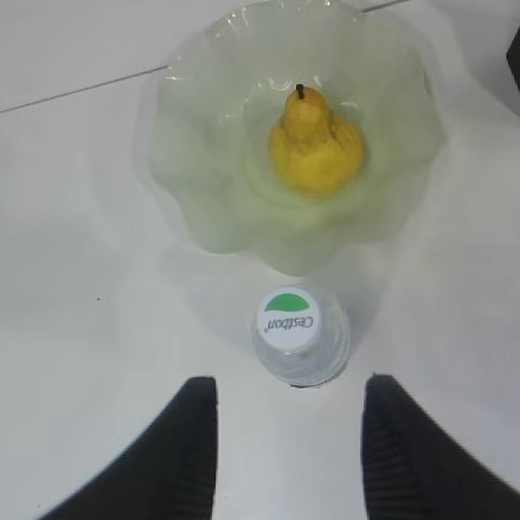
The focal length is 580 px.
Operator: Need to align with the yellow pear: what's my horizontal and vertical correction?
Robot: Right by 0.023 meters; up by 0.004 meters.
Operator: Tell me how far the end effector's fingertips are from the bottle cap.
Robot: 0.158 meters.
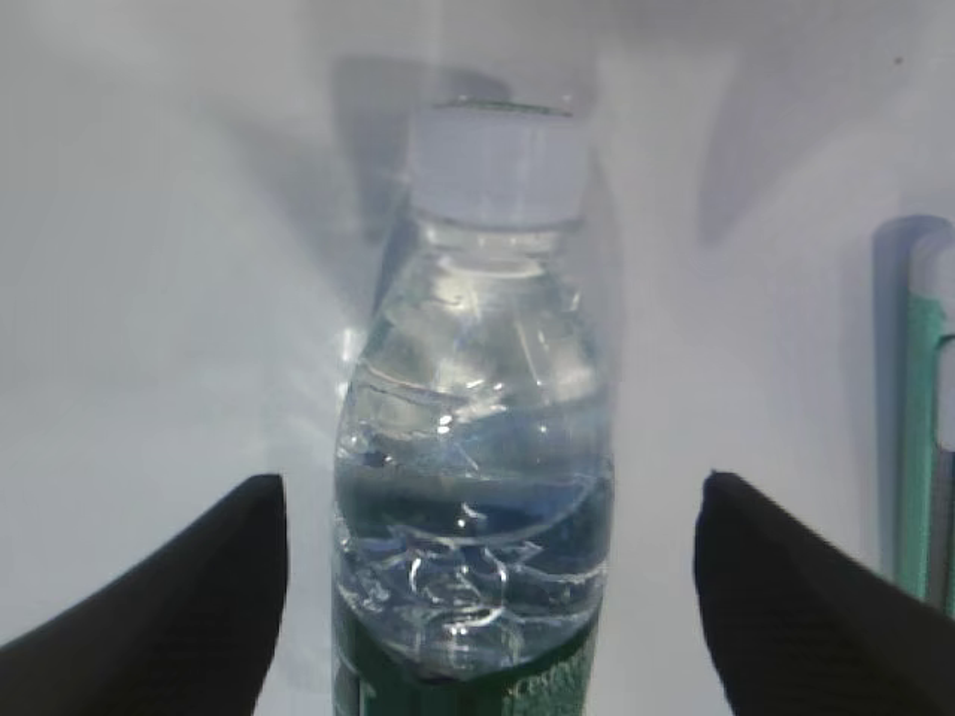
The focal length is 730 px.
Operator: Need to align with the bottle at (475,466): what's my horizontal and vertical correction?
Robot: Left by 0.003 meters; up by 0.002 meters.
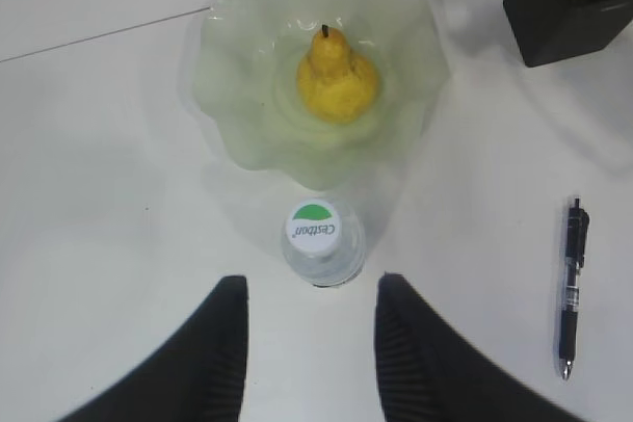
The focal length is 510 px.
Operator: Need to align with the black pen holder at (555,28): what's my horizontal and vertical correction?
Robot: Right by 0.198 meters; up by 0.036 meters.
